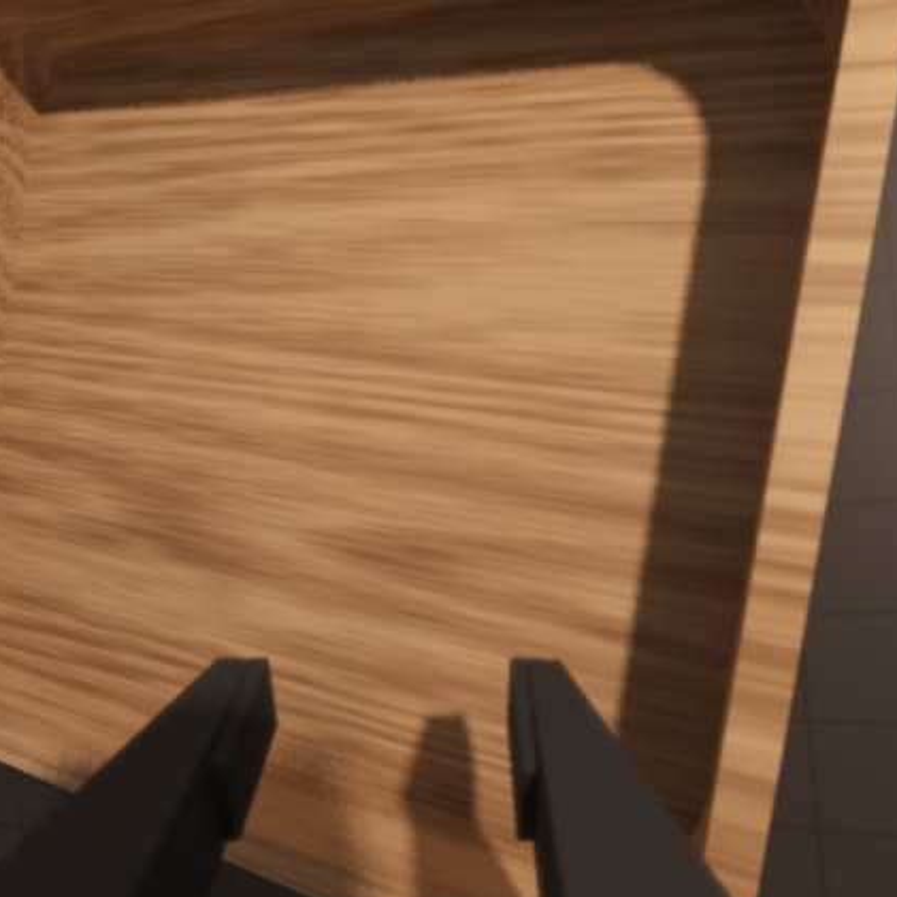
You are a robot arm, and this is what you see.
Prompt: How much further along its pointing direction must the tool tip go to reach the level of the tray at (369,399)? No need to be exact. Spell it out.
Response: seven centimetres

Prompt: So is the tray left of the fingers, or right of them?
Response: left

Prompt: How far off is the spot at (167,73) from the hand's fingertips? No need to be exact. Spell it out.
Response: eighteen centimetres

